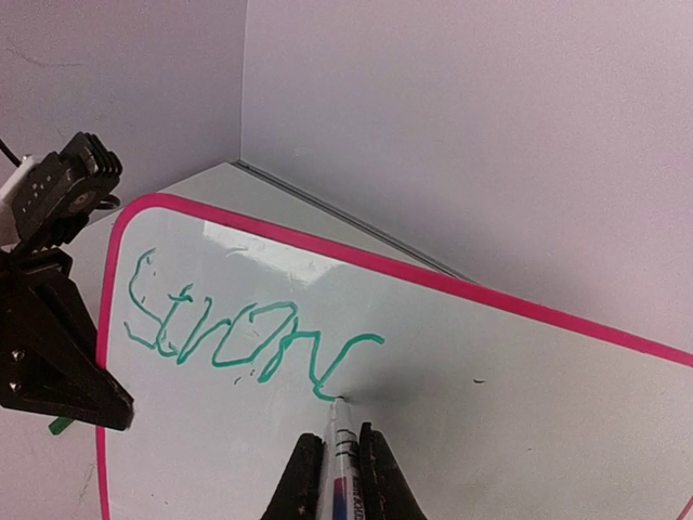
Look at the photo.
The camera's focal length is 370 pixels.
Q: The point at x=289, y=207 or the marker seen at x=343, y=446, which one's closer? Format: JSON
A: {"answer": "marker seen at x=343, y=446"}
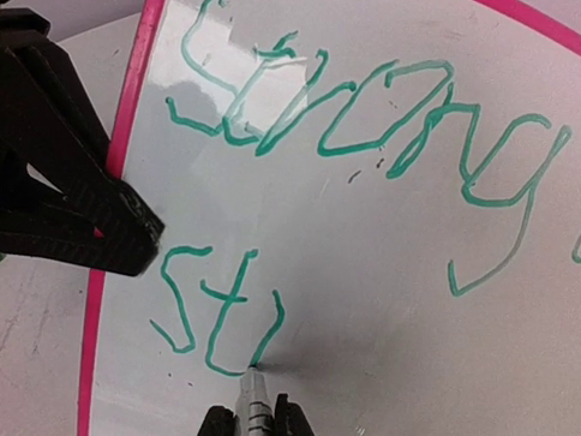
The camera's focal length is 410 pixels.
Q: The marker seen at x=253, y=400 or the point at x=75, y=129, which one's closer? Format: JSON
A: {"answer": "marker seen at x=253, y=400"}
